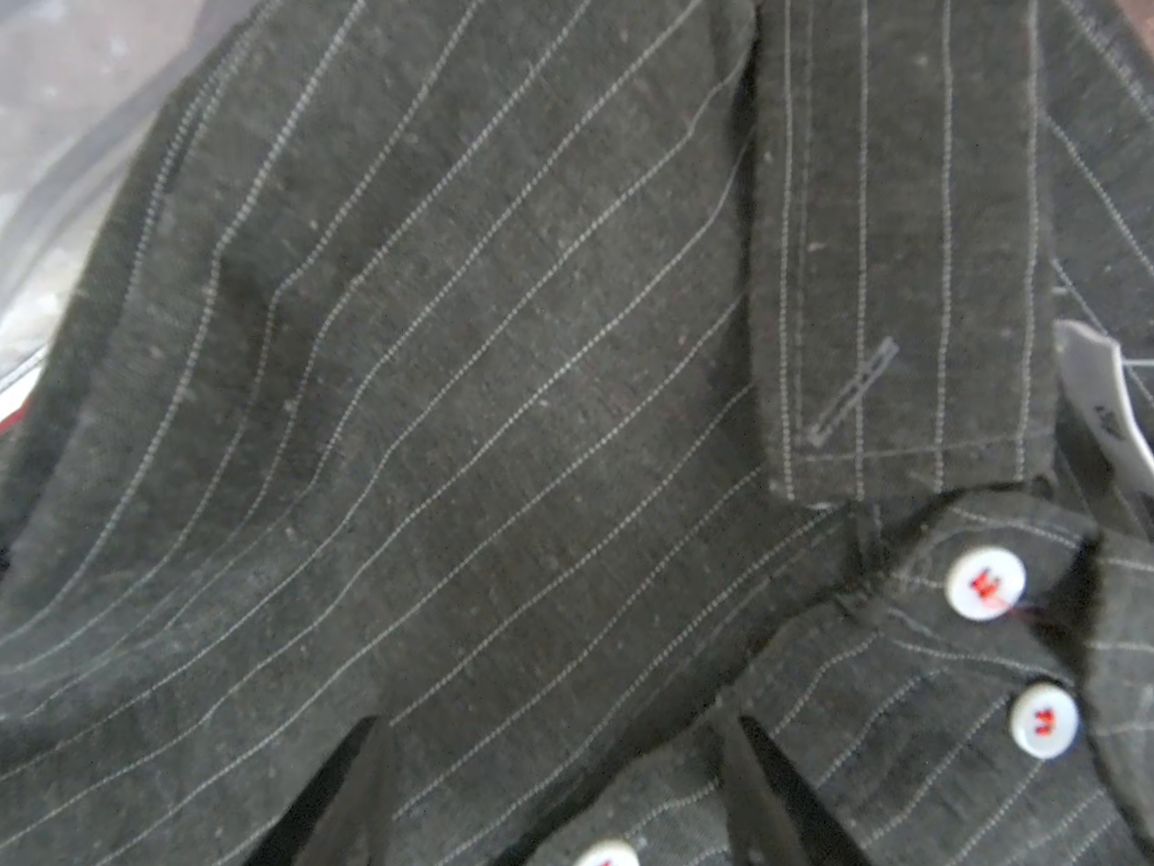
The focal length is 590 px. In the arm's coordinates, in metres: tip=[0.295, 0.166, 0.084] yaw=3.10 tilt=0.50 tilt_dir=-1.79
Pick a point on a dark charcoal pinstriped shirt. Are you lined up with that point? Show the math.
Dark charcoal pinstriped shirt: pixel (478, 447)
Where the gripper would land: (550, 727)
Error right in the picture ≈ -0.012 m
Error up in the picture ≈ 0.046 m
Picture right, in the arm's axes = (cos(yaw), sin(yaw)) = (cos(3.10), sin(3.10)) = (-0.999, 0.042)
Picture up, in the arm's axes = (-sin(yaw), cos(yaw)) = (-0.042, -0.999)
Move = error right · picture right + error up · picture up = -0.012 · (-0.999, 0.042) + 0.046 · (-0.042, -0.999) = (0.010, -0.046) m
Target = tip + move = (0.295, 0.166) + (0.010, -0.046) = (0.305, 0.120) m
Length of the move = √(0.010² + (-0.046)²) = 0.047 m
Lined up (within 0.02 m)? 0.047 ≥ 0.02, so no
